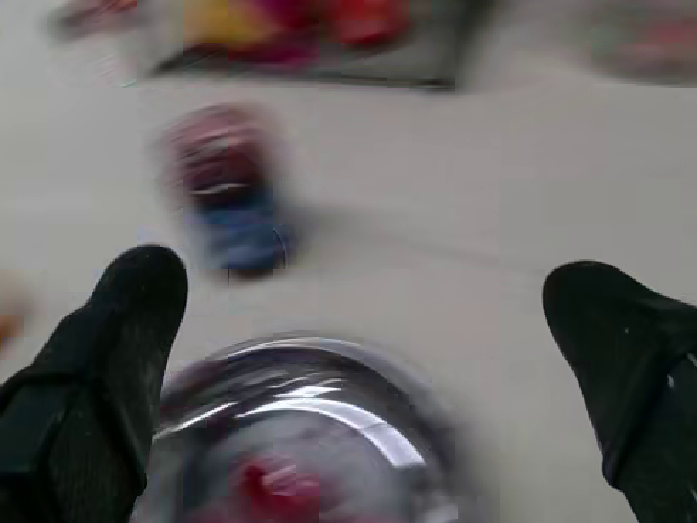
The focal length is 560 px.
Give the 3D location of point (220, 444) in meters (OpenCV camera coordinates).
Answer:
(-0.053, 0.076, 0.231)

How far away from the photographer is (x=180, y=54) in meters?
0.54

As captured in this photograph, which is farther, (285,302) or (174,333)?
(285,302)

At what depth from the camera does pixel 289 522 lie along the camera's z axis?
0.21 meters

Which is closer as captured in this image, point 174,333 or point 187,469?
point 174,333

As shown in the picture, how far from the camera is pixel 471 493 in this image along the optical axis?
8.02 inches

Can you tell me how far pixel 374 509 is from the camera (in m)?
0.20

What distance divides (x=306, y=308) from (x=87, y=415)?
0.731ft

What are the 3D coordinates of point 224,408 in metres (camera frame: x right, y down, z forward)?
(-0.053, 0.063, 0.238)

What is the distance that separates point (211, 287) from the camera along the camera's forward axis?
30.6 cm

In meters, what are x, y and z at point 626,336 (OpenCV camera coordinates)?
(0.039, 0.010, 0.081)

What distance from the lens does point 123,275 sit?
0.09 metres

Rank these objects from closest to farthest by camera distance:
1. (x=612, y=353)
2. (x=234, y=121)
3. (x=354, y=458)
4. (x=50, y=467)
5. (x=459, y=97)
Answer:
1. (x=50, y=467)
2. (x=612, y=353)
3. (x=354, y=458)
4. (x=234, y=121)
5. (x=459, y=97)

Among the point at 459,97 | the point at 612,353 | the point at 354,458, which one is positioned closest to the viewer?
the point at 612,353

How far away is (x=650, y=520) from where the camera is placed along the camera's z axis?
0.08 m

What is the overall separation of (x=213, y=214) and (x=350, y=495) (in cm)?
14.0

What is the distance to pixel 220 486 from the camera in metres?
0.22

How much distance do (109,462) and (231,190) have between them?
8.07 inches

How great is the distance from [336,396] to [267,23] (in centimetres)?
34.4

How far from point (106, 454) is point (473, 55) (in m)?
0.46

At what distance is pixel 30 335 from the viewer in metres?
0.29

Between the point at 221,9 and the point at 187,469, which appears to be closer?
the point at 187,469

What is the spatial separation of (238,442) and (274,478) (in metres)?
0.02
